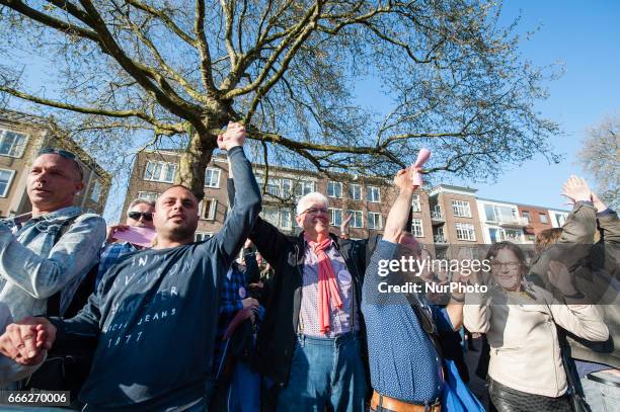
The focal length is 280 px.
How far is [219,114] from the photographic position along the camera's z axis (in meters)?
5.68

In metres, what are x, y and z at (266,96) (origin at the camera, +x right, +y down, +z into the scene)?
(-1.32, -3.35, 8.55)

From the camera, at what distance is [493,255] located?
2.20 metres

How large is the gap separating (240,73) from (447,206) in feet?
130

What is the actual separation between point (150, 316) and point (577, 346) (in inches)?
114

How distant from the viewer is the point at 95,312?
1564 mm

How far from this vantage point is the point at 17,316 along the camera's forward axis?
142cm

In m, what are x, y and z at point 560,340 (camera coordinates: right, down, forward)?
(1.86, 1.00, 2.07)

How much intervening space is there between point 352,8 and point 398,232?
22.4 feet

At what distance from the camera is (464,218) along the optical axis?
134ft

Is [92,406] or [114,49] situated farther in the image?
[114,49]

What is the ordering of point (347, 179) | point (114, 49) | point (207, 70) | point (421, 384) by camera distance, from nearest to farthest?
point (421, 384) < point (114, 49) < point (207, 70) < point (347, 179)

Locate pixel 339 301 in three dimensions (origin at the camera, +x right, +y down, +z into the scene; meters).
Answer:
(0.22, 0.69, 2.01)

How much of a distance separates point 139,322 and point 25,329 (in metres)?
0.50

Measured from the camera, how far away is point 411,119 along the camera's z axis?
706 cm

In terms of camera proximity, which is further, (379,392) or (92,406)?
(379,392)

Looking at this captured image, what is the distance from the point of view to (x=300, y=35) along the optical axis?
564cm

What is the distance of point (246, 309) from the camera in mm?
1923

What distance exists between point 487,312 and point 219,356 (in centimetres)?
193

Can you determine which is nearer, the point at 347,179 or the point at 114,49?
the point at 114,49

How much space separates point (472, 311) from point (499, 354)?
0.44 meters

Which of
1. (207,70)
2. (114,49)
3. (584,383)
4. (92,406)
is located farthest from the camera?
(207,70)

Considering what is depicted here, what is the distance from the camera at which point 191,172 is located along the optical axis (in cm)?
527
